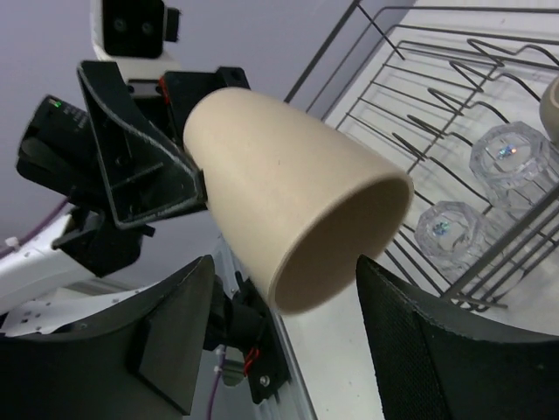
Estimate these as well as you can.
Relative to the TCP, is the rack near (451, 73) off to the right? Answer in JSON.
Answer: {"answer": true}
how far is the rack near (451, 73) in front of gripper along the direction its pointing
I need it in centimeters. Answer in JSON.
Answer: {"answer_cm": 33.8}
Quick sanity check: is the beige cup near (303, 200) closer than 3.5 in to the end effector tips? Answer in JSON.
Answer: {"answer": true}
